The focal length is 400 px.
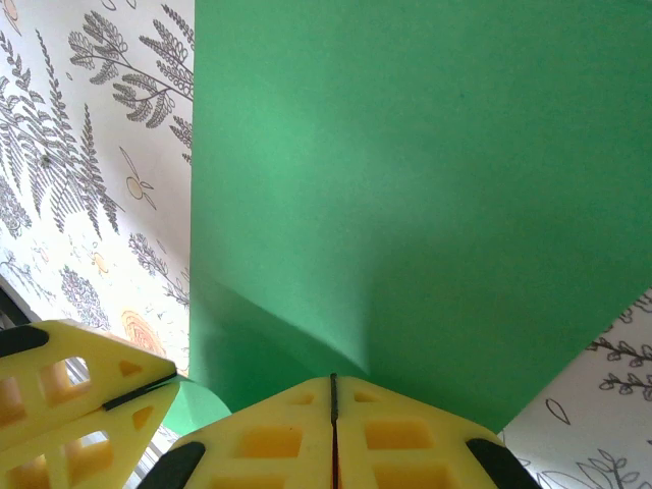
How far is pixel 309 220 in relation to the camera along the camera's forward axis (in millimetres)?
89

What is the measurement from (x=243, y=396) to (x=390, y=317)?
0.08 m

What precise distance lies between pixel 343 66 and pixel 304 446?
64mm

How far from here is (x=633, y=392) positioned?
2.50 inches

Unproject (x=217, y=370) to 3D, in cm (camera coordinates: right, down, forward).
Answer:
(-4.1, 4.6, 14.4)

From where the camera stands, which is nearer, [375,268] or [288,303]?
[375,268]

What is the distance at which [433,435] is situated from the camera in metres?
0.06

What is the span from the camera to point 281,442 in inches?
2.79

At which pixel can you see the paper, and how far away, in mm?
(408,153), 69 mm

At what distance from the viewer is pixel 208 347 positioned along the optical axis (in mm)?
142

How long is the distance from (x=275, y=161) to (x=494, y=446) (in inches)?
2.67

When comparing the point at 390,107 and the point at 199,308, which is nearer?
the point at 390,107

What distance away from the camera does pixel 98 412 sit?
0.10 meters

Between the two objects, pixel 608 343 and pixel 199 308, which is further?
pixel 199 308

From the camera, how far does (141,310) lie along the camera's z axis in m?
0.17

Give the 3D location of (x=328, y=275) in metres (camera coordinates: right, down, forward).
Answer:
(0.000, 0.007, 0.092)

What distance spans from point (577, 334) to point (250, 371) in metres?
0.10

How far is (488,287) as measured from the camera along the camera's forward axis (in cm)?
7.0
